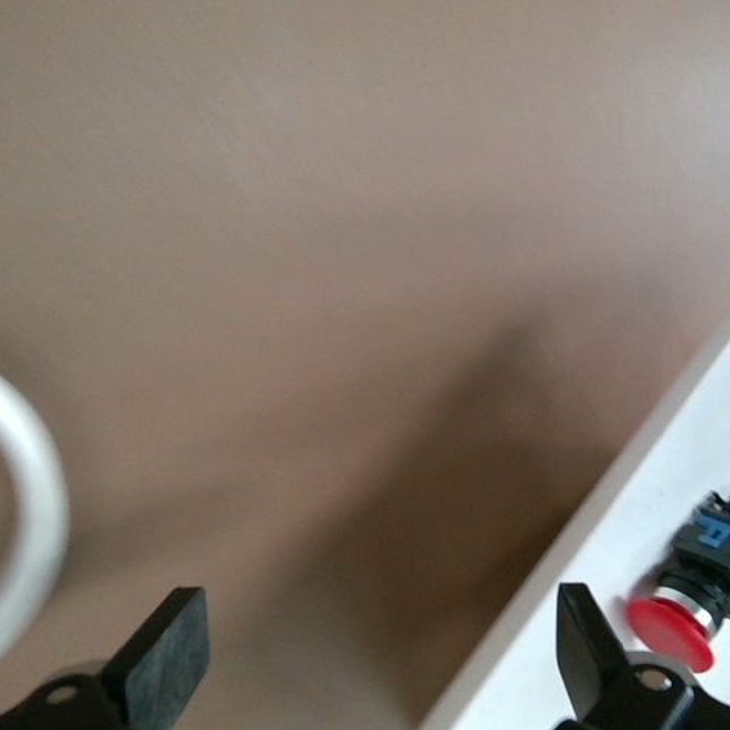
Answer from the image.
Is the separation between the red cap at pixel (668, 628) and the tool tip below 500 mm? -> Yep
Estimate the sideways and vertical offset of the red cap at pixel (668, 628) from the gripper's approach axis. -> 127 mm right; 69 mm down
